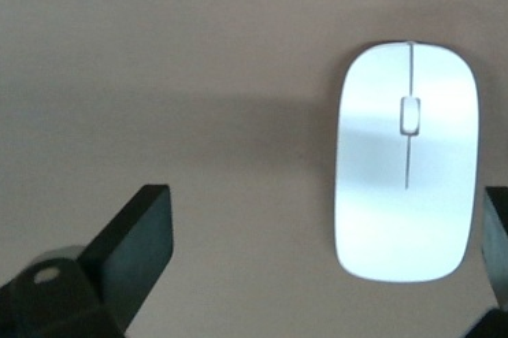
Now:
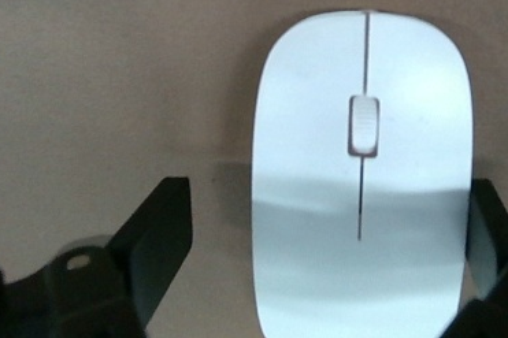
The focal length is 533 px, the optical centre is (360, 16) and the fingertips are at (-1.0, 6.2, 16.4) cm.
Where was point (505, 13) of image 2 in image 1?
[493, 39]
